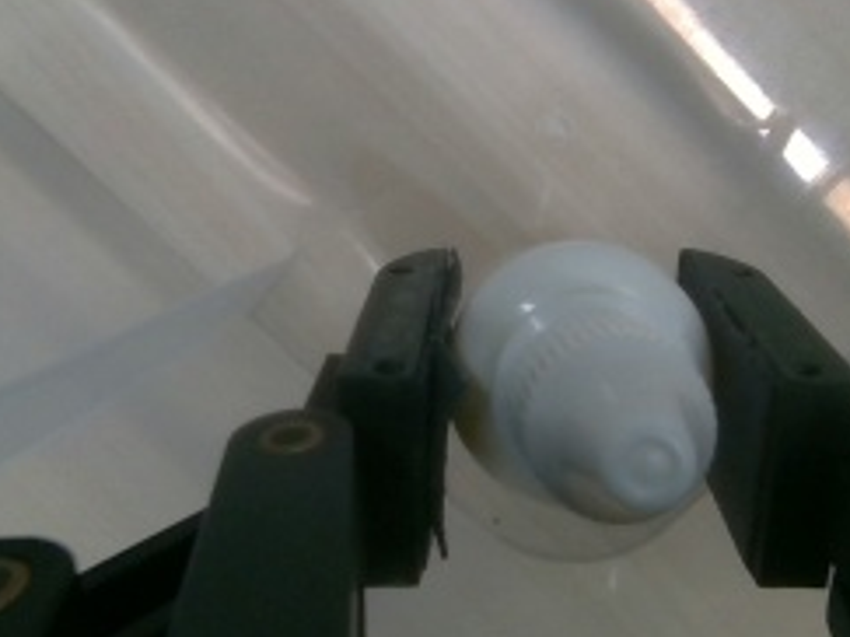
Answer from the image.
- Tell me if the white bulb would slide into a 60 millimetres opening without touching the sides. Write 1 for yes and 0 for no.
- 1
